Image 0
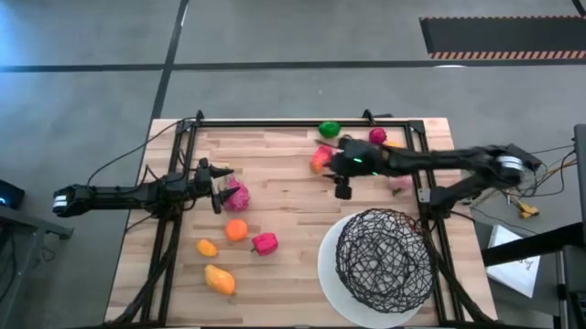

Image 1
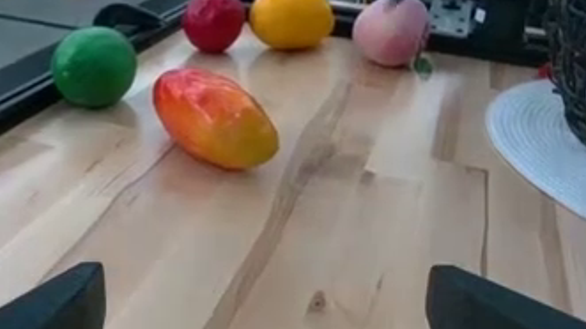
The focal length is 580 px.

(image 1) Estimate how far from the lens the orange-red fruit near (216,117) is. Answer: 396 mm.
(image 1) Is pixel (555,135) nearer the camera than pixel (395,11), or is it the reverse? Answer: Pixel (555,135).
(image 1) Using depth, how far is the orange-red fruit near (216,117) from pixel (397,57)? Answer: 292 mm.
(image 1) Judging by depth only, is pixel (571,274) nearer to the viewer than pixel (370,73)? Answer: Yes.
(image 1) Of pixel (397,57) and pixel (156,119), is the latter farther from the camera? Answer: No.
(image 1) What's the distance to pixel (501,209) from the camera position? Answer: 415 mm.
